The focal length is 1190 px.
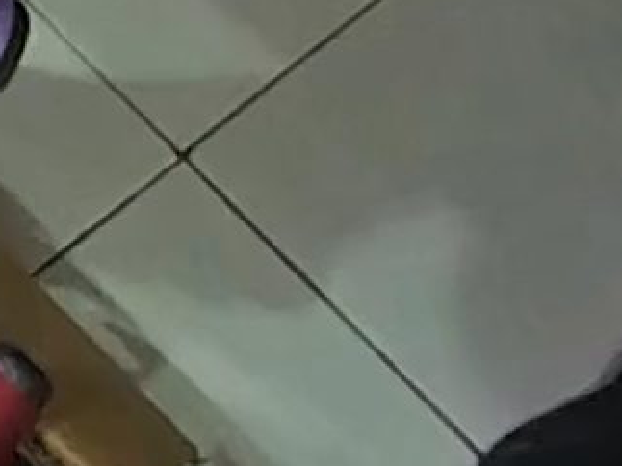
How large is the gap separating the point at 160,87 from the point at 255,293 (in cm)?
18.2

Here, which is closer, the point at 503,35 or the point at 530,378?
the point at 530,378

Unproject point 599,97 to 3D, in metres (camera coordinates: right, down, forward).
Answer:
(0.216, -0.103, 0.959)

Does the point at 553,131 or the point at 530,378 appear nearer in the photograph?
the point at 530,378

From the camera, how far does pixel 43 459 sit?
49.8 centimetres

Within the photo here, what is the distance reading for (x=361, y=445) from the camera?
0.802m

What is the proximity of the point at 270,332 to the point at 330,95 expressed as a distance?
20.5cm

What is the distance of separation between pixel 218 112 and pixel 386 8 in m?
0.169

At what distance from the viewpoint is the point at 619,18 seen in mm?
994

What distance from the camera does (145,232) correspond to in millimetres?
859

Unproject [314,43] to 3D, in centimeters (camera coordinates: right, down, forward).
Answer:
(0.1, -15.0, 96.1)

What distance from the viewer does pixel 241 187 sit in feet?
2.919

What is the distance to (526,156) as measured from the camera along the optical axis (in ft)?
3.068

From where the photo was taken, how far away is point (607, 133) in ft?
3.122

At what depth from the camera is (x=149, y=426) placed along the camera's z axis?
23.41 inches

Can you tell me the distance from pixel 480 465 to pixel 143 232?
0.926 ft

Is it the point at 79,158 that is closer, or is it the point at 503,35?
the point at 79,158

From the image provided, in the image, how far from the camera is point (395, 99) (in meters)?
0.945

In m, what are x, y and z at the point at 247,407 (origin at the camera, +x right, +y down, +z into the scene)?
(-0.044, 0.119, 0.813)

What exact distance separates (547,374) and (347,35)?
1.018 ft

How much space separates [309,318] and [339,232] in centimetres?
7.1
